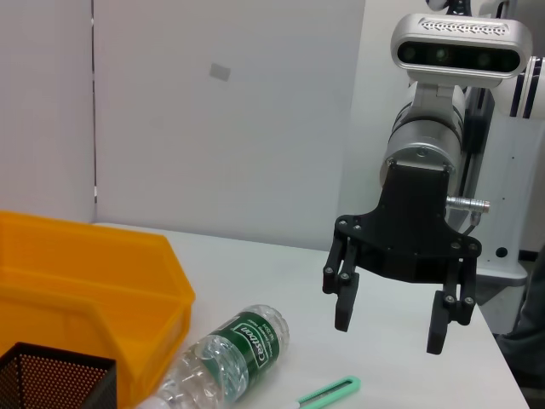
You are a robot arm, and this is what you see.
When the point at column 73, row 160 and the bottle at column 227, row 351 are compared by distance to the camera, the closer is the bottle at column 227, row 351.
The range from the camera to the point at column 306, row 201 is 83.0 cm.
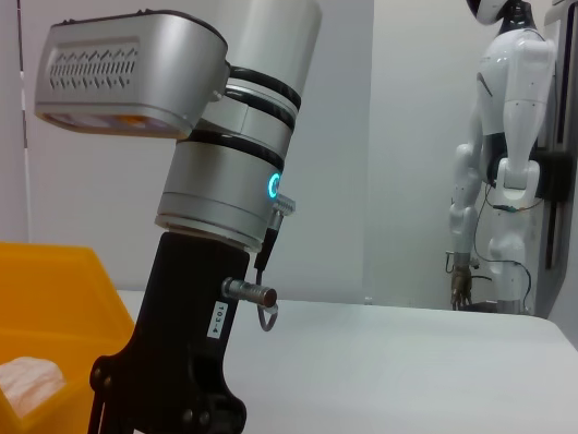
When the yellow trash can at column 28, row 303 and the point at column 149, row 339 are compared by distance to the camera, the closer is the point at column 149, row 339.
The range from the camera to the paper ball at column 25, row 381 is 39.3 cm.
